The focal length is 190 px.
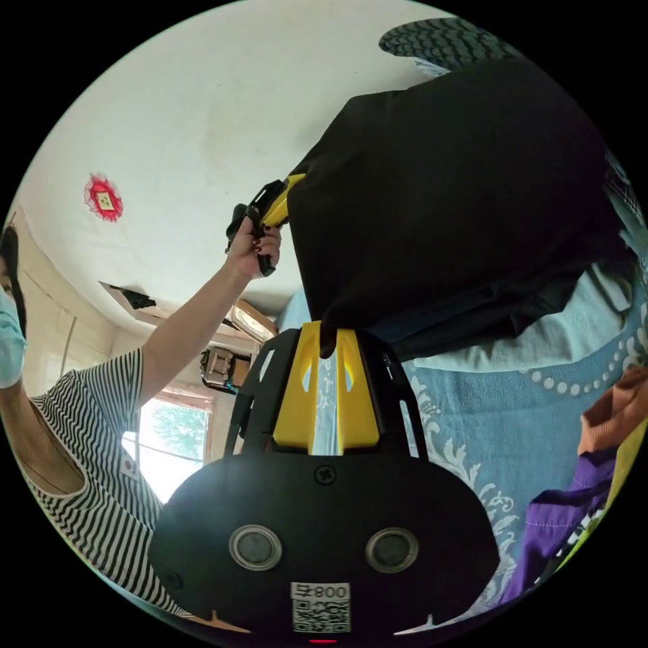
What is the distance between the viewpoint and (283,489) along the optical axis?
41 mm
